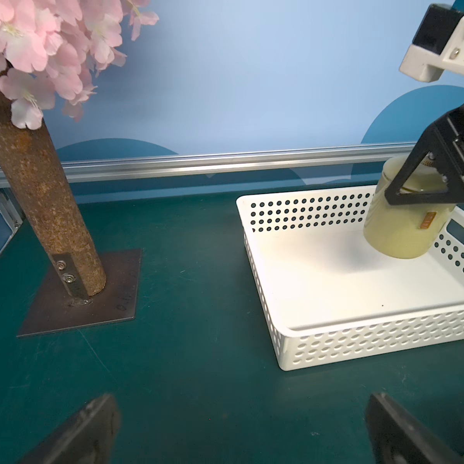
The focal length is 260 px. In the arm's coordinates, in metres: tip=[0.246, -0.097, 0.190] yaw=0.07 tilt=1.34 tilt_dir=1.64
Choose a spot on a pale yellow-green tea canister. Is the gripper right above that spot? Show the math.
Pale yellow-green tea canister: pixel (398, 233)
Where the gripper would land: below the image
Offset right in the image: about 0.170 m
Offset up in the image: about 0.188 m
Image right, in the arm's axes = (cos(yaw), sin(yaw)) = (cos(0.07), sin(0.07)) = (0.998, 0.070)
Image up, in the arm's axes = (-sin(yaw), cos(yaw)) = (-0.070, 0.998)
Move = offset right * image right + offset up * image up = 0.170 * (0.998, 0.070) + 0.188 * (-0.070, 0.998) = (0.157, 0.200) m
Target = tip + move = (0.246, -0.097) + (0.157, 0.200) = (0.403, 0.103) m
Distance to move = sqrt(0.157^2 + 0.200^2) = 0.254 m
Lined up (within 0.02 m)? 0.254 >= 0.02, so no
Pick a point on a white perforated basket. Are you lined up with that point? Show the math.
White perforated basket: pixel (398, 337)
Where the gripper would land: below the image
Offset right in the image: about 0.171 m
Offset up in the image: about 0.121 m
Image right, in the arm's axes = (cos(yaw), sin(yaw)) = (cos(0.07), sin(0.07)) = (0.998, 0.070)
Image up, in the arm's axes = (-sin(yaw), cos(yaw)) = (-0.070, 0.998)
Move = offset right * image right + offset up * image up = 0.171 * (0.998, 0.070) + 0.121 * (-0.070, 0.998) = (0.162, 0.133) m
Target = tip + move = (0.246, -0.097) + (0.162, 0.133) = (0.408, 0.036) m
Distance to move = sqrt(0.162^2 + 0.133^2) = 0.210 m
Lined up (within 0.02 m)? 0.210 >= 0.02, so no
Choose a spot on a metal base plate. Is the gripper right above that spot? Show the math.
Metal base plate: pixel (81, 297)
Where the gripper would land: below the image
Offset right in the image: about -0.214 m
Offset up in the image: about 0.190 m
Image right, in the arm's axes = (cos(yaw), sin(yaw)) = (cos(0.07), sin(0.07)) = (0.998, 0.070)
Image up, in the arm's axes = (-sin(yaw), cos(yaw)) = (-0.070, 0.998)
Move = offset right * image right + offset up * image up = -0.214 * (0.998, 0.070) + 0.190 * (-0.070, 0.998) = (-0.227, 0.175) m
Target = tip + move = (0.246, -0.097) + (-0.227, 0.175) = (0.019, 0.078) m
Distance to move = sqrt((-0.227)^2 + 0.175^2) = 0.287 m
Lined up (within 0.02 m)? 0.287 >= 0.02, so no
